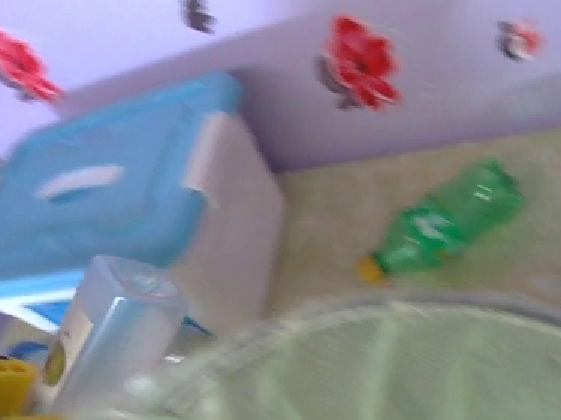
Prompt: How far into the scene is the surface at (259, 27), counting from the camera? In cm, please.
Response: The distance from the camera to the surface at (259, 27) is 61.3cm.

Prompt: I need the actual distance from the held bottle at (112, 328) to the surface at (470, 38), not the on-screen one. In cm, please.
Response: Straight-line distance, the held bottle at (112, 328) to the surface at (470, 38): 42.3cm.

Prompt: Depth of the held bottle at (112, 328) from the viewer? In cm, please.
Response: The scene depth at the held bottle at (112, 328) is 35.3cm.

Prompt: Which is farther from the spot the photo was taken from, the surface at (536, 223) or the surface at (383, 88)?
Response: For the surface at (536, 223) versus the surface at (383, 88), the deeper object is the surface at (383, 88).

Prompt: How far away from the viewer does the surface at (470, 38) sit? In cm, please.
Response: The camera is separated from the surface at (470, 38) by 56.2cm.

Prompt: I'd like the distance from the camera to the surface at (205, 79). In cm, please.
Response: The estimated depth of the surface at (205, 79) from the camera is 60.4cm.

